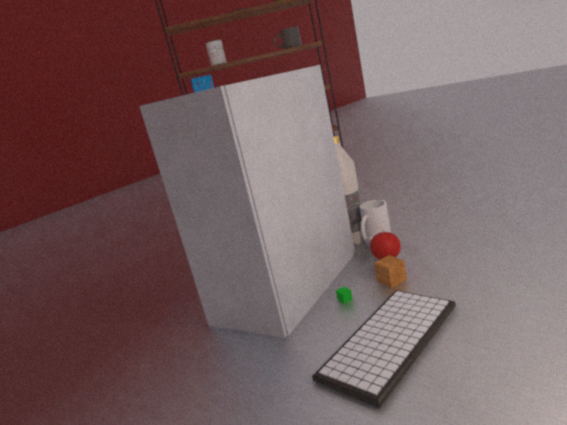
Along the camera's viewing axis, the mug at pixel x=374, y=219 is 116.0 cm out.
Measured from the camera, the closer of the block at pixel x=391, y=271 and the keyboard at pixel x=384, y=347 is the keyboard.
The cube at pixel x=344, y=295 appears at a camera distance of 94.3 cm.
Straight-line distance, the cube at pixel x=344, y=295 to the spot at x=14, y=395: 72.6 cm.
